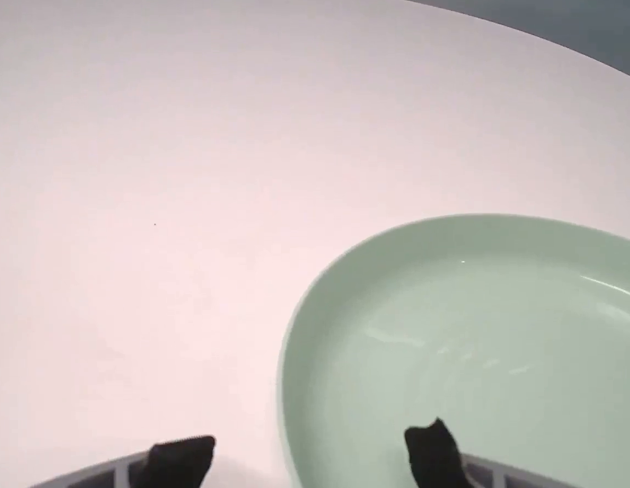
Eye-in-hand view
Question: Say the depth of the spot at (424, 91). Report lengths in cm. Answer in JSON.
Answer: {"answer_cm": 40.8}

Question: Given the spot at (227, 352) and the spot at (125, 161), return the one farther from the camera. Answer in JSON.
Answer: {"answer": "spot at (125, 161)"}

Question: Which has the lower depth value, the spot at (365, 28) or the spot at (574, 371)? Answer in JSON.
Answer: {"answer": "spot at (574, 371)"}

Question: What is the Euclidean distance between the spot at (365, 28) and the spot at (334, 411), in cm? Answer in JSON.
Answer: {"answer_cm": 49.8}

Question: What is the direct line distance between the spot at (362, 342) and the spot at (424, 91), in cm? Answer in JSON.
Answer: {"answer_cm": 28.7}

